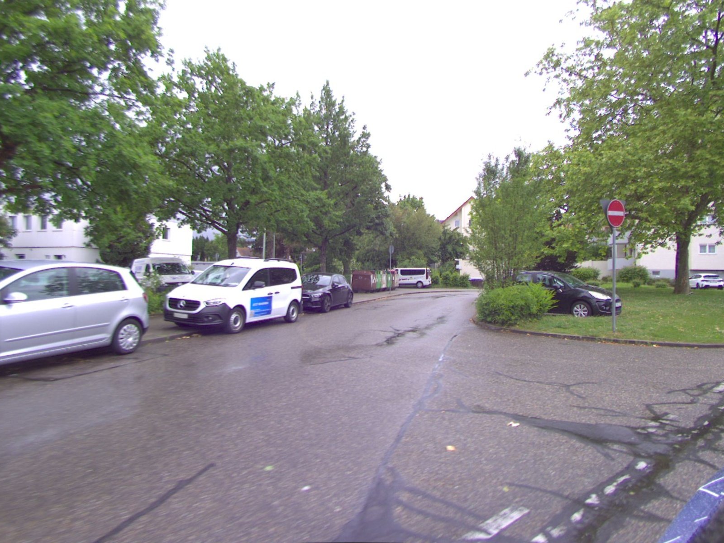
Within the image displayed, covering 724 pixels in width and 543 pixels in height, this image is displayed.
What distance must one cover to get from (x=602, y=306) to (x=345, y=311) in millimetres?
8258

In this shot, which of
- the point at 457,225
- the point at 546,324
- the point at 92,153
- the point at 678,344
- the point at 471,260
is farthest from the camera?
the point at 457,225

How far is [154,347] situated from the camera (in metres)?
8.41

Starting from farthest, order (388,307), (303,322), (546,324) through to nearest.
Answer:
(388,307)
(303,322)
(546,324)

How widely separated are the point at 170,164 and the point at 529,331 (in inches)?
665

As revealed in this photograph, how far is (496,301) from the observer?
11.9 meters

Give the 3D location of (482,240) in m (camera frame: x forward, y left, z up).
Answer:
(13.86, -3.68, 0.93)

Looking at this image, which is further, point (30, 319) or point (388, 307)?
point (388, 307)

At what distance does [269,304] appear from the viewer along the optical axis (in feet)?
39.7

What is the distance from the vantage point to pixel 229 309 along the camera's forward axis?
1056 centimetres

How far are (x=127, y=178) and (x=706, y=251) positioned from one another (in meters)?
51.0

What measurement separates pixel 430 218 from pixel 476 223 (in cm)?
4149

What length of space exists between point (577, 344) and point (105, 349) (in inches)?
359

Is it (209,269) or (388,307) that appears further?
(388,307)

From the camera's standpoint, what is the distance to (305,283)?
16.9m

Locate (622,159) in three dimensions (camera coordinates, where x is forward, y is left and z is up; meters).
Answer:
(19.47, -11.20, 4.60)

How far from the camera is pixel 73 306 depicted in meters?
6.90

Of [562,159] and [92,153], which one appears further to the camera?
[562,159]

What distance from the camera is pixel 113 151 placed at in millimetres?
11315

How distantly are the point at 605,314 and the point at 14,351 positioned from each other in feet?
45.2

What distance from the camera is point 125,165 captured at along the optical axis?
11672 millimetres

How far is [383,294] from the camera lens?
28161mm

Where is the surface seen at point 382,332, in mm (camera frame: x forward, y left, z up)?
(10693, -490, -1400)
